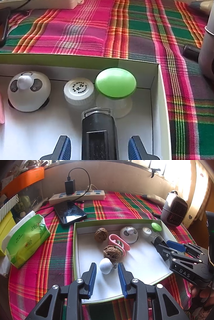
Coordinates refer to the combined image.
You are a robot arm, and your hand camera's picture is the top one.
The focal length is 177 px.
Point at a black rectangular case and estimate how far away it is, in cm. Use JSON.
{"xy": [100, 153], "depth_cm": 11.2}
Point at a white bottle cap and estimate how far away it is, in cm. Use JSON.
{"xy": [78, 90], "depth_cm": 15.0}
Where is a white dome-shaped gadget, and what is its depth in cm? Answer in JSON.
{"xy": [29, 91], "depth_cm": 15.2}
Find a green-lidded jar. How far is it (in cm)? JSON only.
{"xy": [115, 83], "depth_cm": 13.8}
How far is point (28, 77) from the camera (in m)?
0.15
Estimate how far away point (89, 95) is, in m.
0.15
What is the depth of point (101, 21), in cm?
27.4
